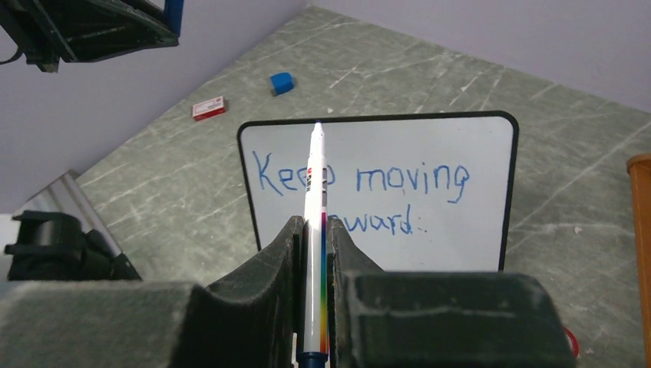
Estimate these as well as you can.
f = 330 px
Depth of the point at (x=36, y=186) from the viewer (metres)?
Looks like 0.653 m.

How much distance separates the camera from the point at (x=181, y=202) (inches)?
Somewhere near 23.1 in.

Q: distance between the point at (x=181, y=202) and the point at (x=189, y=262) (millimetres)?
Estimated: 122 mm.

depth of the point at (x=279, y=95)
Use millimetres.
Its depth is about 702 mm.

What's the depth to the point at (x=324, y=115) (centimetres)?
Close to 64.4 cm.

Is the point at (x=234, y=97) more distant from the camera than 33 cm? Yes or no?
yes

